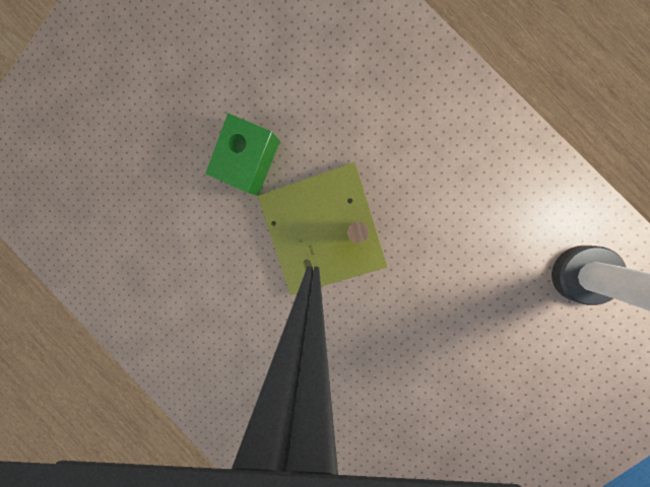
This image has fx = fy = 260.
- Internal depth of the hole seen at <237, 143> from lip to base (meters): 0.020 m
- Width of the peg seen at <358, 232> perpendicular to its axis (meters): 0.030 m
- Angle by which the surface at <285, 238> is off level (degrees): 0°
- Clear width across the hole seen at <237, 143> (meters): 0.029 m
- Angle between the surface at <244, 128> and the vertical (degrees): 89°
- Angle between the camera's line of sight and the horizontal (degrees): 82°
